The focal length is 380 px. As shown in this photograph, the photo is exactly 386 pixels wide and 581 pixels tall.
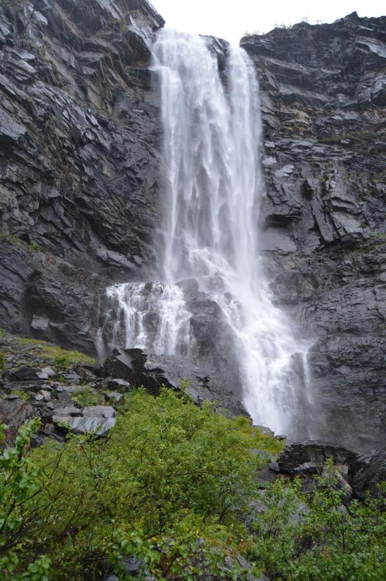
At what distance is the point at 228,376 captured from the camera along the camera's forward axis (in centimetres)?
2298

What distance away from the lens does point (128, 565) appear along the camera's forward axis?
11.9ft

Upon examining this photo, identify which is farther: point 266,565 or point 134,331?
point 134,331

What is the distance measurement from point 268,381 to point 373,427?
20.4ft

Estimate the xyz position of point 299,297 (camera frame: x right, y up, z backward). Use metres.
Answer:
(8.65, -0.55, -30.62)

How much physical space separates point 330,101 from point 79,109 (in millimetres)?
32145

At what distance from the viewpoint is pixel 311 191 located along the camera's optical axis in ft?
123

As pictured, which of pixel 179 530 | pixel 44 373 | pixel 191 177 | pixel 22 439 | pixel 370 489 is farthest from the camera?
pixel 191 177

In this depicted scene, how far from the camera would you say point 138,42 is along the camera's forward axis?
4444 centimetres

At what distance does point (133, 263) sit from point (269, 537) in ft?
92.5

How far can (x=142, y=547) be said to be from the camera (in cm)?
284

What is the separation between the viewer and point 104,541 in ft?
10.2

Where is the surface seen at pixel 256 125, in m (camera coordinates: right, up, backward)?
(7.54, 19.57, -44.59)

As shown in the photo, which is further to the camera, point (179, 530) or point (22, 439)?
point (179, 530)

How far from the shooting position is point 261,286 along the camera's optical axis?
109 feet

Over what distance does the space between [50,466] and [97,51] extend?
46.5 meters

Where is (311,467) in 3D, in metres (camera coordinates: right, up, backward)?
(3.19, -4.75, -10.12)

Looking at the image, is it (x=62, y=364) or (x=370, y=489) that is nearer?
(x=370, y=489)

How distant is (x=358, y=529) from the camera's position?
488cm

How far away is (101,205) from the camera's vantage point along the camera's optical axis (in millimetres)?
31703

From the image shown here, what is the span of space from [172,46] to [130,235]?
29883 mm

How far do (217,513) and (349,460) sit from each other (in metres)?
7.19

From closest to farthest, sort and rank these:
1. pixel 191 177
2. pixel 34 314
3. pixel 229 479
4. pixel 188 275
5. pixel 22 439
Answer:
1. pixel 22 439
2. pixel 229 479
3. pixel 34 314
4. pixel 188 275
5. pixel 191 177
